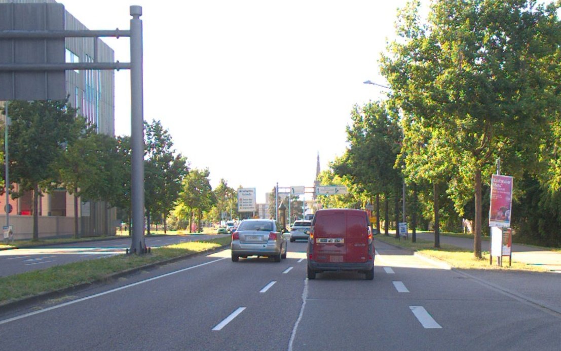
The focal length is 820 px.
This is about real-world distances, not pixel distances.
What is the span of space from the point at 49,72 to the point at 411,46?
1207cm

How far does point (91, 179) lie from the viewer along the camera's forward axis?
70470 millimetres

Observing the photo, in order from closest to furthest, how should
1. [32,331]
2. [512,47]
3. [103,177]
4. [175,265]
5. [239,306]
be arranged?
[32,331] < [239,306] < [175,265] < [512,47] < [103,177]

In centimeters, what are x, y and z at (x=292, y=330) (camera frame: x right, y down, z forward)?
(17, 207, 1137)

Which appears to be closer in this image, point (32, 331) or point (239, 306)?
point (32, 331)

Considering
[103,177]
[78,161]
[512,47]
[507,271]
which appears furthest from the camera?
[103,177]

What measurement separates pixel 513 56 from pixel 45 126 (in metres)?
39.4

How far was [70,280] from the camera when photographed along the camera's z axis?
17.2m

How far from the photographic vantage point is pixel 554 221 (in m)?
46.7

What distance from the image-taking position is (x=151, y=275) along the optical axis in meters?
21.8

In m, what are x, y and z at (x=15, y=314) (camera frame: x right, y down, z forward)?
(-4.17, 2.09, 13.27)

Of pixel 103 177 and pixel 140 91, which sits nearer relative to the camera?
pixel 140 91

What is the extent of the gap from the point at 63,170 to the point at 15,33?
1635 inches

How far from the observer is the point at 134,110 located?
26.9 meters

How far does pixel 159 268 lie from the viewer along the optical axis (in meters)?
24.6

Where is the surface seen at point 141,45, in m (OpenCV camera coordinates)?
(-4.46, -3.98, 27.08)

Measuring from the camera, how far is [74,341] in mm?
10384

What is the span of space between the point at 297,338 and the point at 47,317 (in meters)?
4.32

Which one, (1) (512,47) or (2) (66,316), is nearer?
(2) (66,316)

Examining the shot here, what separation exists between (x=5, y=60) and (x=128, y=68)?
406cm

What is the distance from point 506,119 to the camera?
25.9 m

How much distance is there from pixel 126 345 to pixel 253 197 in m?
62.8

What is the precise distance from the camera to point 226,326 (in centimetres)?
1179
